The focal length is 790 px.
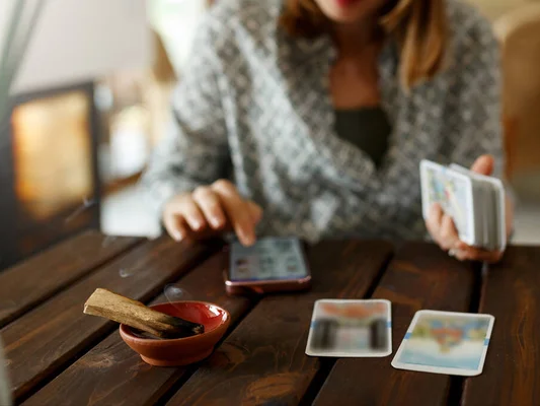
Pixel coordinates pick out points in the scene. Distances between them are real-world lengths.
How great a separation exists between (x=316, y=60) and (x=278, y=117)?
13 cm

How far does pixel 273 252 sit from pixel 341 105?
0.49 m

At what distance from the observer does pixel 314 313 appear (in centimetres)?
93

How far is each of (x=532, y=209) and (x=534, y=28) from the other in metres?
0.84

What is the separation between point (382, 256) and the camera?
1.14 m

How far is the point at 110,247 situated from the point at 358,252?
381 millimetres

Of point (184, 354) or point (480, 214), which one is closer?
point (184, 354)

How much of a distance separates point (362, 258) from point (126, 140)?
10.5 feet

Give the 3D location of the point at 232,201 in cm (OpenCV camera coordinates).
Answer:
(-6, 0, 118)

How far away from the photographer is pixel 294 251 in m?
1.13

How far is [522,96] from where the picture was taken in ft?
10.4

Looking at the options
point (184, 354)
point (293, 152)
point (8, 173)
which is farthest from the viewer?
point (8, 173)

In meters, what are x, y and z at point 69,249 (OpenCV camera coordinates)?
(-0.31, 0.07, 1.22)

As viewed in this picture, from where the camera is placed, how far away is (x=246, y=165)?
1.53 metres

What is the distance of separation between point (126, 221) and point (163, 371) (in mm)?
2742

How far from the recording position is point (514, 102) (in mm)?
3156

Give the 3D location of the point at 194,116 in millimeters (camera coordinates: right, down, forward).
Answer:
(-146, -166, 1505)

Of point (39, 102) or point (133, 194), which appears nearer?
point (39, 102)

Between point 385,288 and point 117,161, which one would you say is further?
point 117,161

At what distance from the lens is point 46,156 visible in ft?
8.77

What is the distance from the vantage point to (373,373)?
768mm

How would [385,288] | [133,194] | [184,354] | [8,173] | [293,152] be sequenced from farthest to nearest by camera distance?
[133,194], [8,173], [293,152], [385,288], [184,354]

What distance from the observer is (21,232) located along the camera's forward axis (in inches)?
97.9
